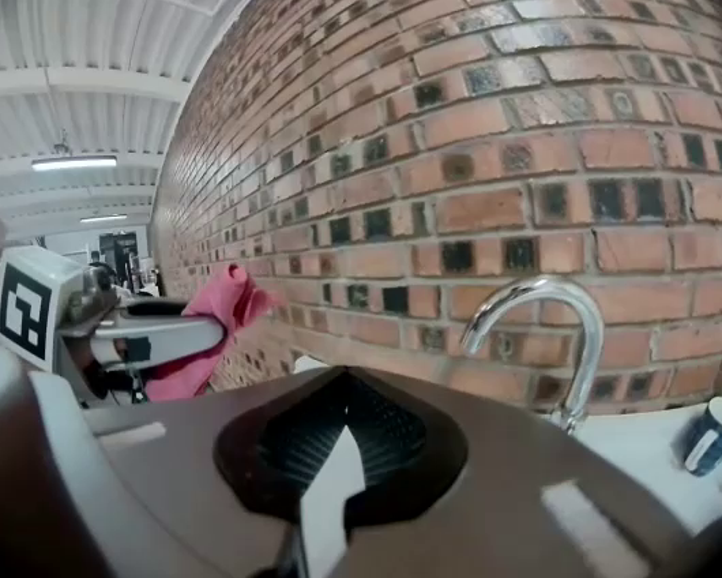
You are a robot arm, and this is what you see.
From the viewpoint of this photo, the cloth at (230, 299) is 6 in away.
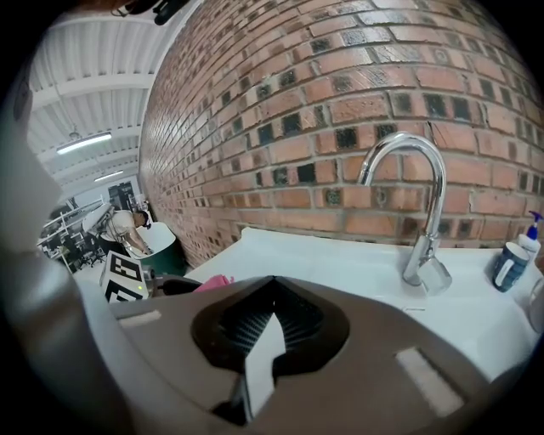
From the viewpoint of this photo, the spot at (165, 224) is 73 in away.
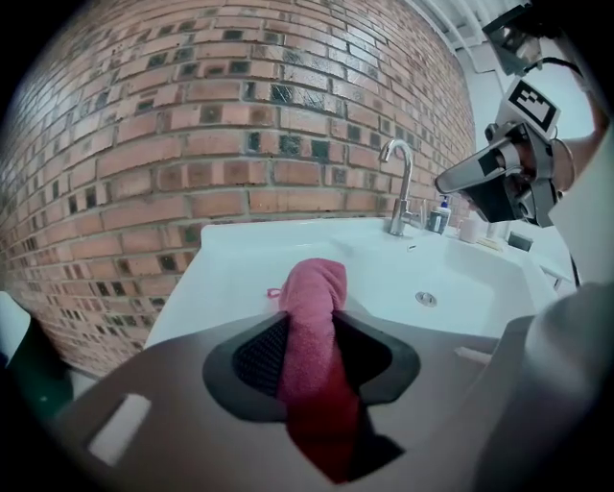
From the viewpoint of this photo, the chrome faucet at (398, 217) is 15 in away.
